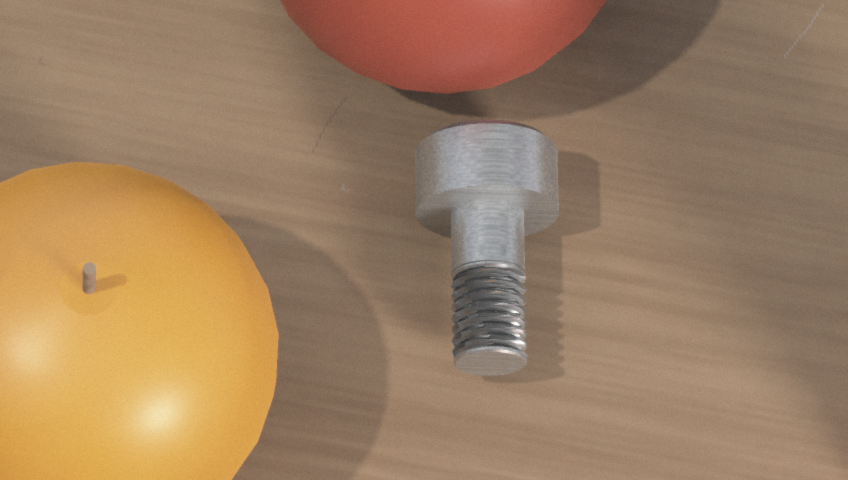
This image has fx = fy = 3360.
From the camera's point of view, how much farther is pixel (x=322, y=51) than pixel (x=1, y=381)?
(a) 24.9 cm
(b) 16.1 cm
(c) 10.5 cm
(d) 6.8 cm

c

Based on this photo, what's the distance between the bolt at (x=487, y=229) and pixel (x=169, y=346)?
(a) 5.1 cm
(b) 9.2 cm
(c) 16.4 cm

b

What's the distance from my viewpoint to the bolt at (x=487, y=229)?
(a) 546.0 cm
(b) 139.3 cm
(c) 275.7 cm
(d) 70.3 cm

d

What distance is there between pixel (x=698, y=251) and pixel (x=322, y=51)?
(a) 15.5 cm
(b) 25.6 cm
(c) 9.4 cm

c

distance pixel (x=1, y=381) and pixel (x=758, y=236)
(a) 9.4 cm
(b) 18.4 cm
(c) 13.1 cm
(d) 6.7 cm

b

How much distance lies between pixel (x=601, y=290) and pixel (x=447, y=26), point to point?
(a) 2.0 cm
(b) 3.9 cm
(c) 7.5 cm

c

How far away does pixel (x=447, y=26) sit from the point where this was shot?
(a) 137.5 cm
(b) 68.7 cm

b

